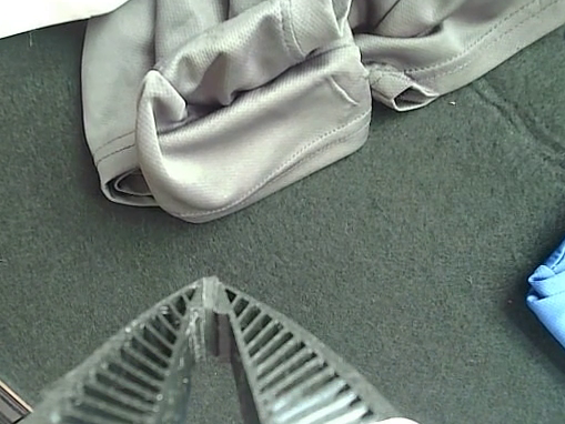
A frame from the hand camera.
Need depth of the surface at column 510, row 34 from the camera. Give it in cm. No need to be exact. Just the number. Answer: 24
The surface at column 239, row 349 is how far from the camera, in cm? No need to be exact. Just the number. Answer: 11
Could you estimate how far the surface at column 350, row 117 is from the camera, in cm? No need to be exact. Just the number. Answer: 24
Need the closer of the surface at column 162, row 145 and the surface at column 286, row 334 to the camera. Answer: surface at column 286, row 334
Who's farther from the camera here, the surface at column 310, row 8 or the surface at column 127, row 219? Answer: surface at column 127, row 219
Distance between the surface at column 162, row 145 and the surface at column 350, row 117 please
Give it in cm. No need to be exact. Just the number. Answer: 9
